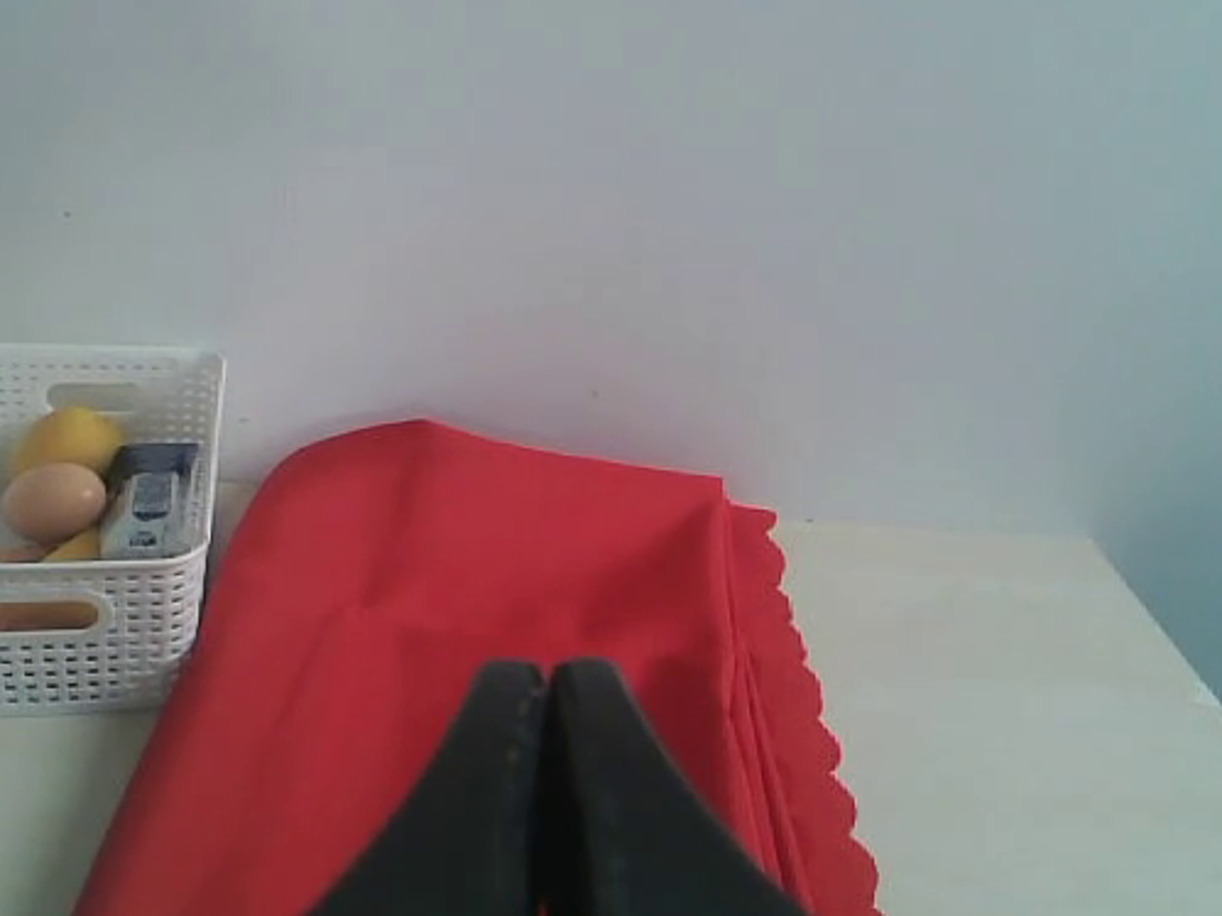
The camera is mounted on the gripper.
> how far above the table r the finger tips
32.3 cm
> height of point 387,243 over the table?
16.5 cm
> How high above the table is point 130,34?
26.5 cm
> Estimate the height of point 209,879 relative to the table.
2.3 cm
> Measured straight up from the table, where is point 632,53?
28.1 cm
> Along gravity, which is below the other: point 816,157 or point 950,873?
point 950,873
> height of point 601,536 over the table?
2.9 cm
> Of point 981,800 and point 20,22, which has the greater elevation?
point 20,22
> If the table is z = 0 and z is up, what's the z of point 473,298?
13.6 cm
